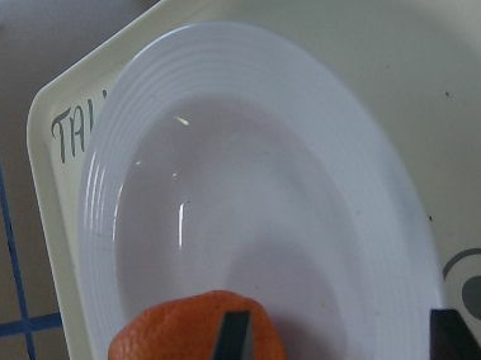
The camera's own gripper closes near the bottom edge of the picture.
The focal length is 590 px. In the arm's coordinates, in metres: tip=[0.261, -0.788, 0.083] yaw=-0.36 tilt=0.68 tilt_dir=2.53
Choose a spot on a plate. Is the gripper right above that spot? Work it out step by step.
Plate: at (240, 175)
Going straight down, the gripper lands at: (423, 305)
Error right in the picture ~ -0.096 m
Error up in the picture ~ 0.044 m
Picture right, in the arm's axes = (cos(yaw), sin(yaw)) = (cos(-0.36), sin(-0.36)) = (0.936, -0.352)
Picture up, in the arm's axes = (-sin(yaw), cos(yaw)) = (0.352, 0.936)
Move = error right * picture right + error up * picture up = -0.096 * (0.936, -0.352) + 0.044 * (0.352, 0.936) = (-0.074, 0.075) m
New position = tip + move = (0.261, -0.788) + (-0.074, 0.075) = (0.187, -0.713) m
Distance to move = sqrt((-0.074)**2 + 0.075**2) = 0.105 m
Lined up (within 0.02 m)? 0.105 >= 0.02, so no
